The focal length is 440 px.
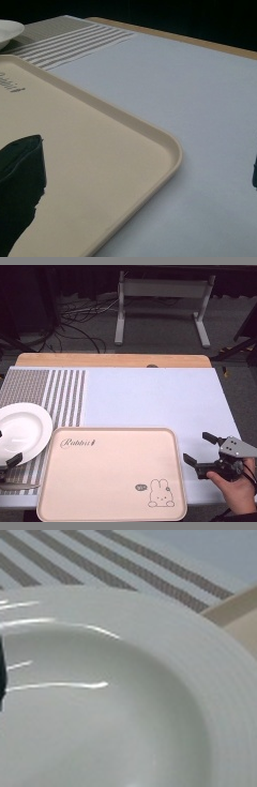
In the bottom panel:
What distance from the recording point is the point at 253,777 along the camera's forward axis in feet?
0.495

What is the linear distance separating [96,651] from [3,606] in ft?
0.196

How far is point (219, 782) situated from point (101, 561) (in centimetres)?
22.9

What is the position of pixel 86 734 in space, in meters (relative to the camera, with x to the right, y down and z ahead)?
(-0.018, 0.034, 0.203)

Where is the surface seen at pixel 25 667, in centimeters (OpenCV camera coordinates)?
(-5.1, 0.4, 23.2)

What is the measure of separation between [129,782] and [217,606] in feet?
0.401

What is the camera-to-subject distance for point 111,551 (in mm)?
356

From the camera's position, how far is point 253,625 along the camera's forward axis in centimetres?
26.1

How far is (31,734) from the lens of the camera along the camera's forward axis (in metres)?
0.207

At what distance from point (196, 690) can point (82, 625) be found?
7.5 cm

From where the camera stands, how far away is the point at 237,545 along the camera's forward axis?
13.89 inches

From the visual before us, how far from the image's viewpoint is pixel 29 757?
0.647ft

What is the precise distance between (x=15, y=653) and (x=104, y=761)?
3.08 inches

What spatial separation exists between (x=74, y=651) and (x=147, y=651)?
41 millimetres

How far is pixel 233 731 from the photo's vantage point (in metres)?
0.168

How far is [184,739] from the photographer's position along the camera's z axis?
18.3 cm

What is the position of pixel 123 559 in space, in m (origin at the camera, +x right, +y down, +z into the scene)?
(-0.003, -0.078, 0.344)

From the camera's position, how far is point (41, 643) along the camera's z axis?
233 millimetres
